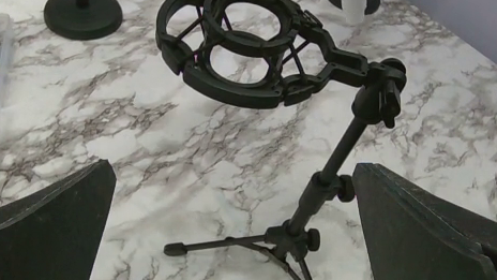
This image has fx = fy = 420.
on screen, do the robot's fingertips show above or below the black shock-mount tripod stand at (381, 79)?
Below
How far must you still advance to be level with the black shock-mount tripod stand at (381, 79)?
3.3 in
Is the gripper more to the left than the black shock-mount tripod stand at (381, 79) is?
Yes
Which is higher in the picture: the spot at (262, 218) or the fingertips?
The fingertips
